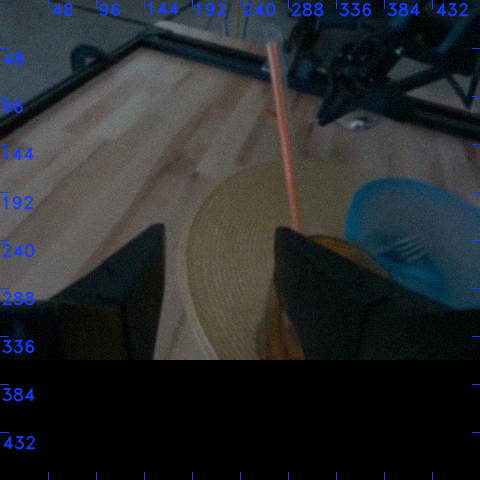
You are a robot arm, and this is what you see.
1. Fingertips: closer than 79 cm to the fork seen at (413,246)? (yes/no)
yes
